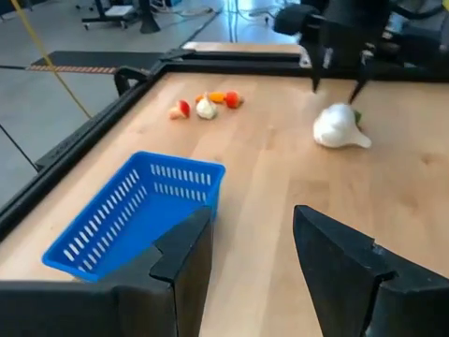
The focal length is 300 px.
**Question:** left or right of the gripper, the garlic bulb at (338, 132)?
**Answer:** right

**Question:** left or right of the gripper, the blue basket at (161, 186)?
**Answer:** left

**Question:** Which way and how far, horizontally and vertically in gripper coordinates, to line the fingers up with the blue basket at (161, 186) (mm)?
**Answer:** 89 millimeters to the left; 84 millimeters down

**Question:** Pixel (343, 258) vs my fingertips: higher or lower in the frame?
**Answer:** lower

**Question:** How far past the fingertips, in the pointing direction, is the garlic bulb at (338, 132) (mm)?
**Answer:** ~283 millimeters

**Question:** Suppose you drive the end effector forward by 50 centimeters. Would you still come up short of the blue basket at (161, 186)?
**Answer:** no

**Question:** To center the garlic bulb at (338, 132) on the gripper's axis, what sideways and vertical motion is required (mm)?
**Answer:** 130 millimeters to the right; 29 millimeters down

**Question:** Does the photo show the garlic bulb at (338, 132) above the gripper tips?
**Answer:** yes

